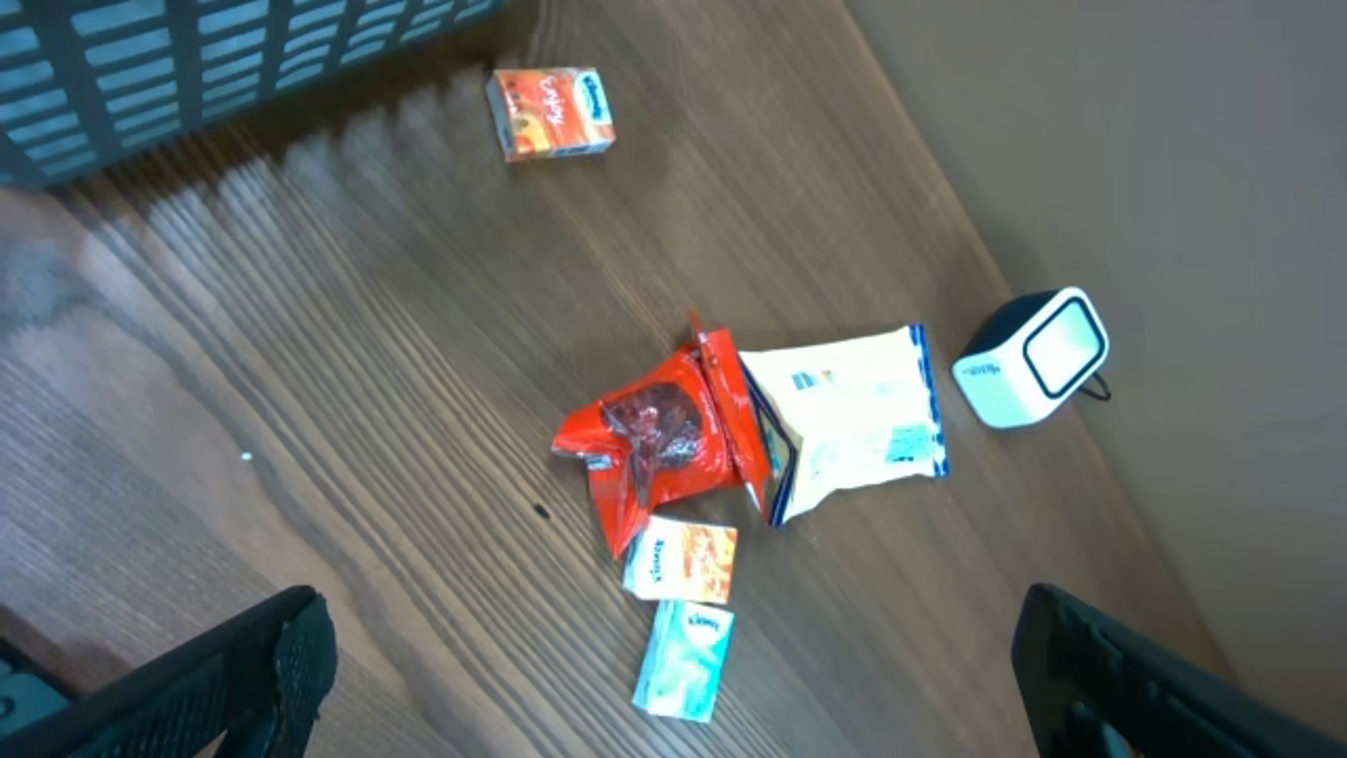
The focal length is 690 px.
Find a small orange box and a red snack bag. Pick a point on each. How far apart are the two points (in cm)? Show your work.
Small orange box: pixel (550, 102), depth ≈ 43.7 cm
Red snack bag: pixel (666, 441), depth ≈ 43.5 cm
Offset across the image ≈ 22.9 cm
Depth offset = 43.7 - 43.5 = 0.2 cm
Total distance = √(offset across the image² + depth offset²) = √(22.9² + 0.2²) = 22.9 cm
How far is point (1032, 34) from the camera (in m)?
0.574
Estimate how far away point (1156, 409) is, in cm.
72.0
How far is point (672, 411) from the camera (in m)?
0.441
